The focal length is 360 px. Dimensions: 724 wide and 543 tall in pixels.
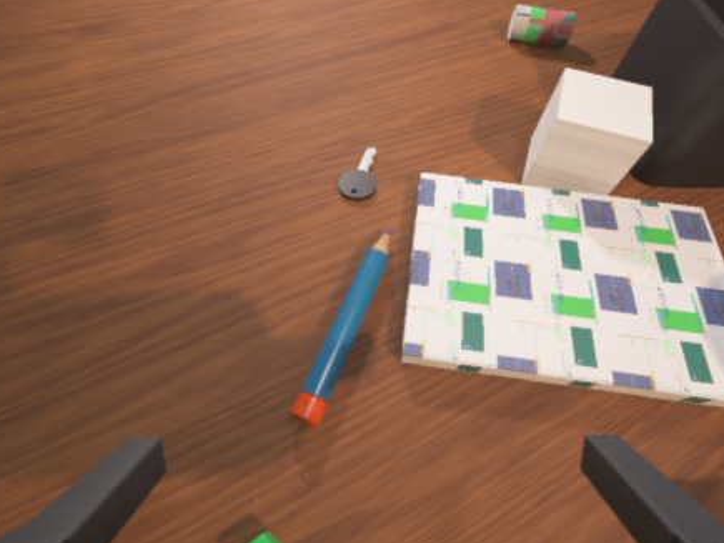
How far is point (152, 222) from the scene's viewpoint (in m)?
0.230

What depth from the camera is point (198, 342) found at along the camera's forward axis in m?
0.190

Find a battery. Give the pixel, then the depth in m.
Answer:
[541,25], 0.316 m

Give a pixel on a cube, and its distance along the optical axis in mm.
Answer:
(590, 134), 203 mm

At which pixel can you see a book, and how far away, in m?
[578,293], 0.191 m

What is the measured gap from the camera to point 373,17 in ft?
1.167

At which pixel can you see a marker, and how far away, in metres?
[342,335], 0.177 metres

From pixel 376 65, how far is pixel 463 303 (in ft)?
0.765

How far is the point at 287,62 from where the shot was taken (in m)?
0.317

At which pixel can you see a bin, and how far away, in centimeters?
(723, 85), 19.0 centimeters

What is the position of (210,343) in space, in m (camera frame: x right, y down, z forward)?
(-0.077, 0.038, 0.190)

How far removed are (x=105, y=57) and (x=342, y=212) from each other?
10.01 inches

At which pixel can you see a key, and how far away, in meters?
(358,180), 0.243 meters

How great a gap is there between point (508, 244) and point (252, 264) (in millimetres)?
149

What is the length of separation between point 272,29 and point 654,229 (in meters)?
0.346

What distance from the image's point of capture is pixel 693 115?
0.207m

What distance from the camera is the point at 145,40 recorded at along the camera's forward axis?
33.0 centimetres

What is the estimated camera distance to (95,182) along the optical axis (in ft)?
0.808

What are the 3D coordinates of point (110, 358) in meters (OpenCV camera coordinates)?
(-0.125, 0.044, 0.186)

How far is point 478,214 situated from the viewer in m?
0.219
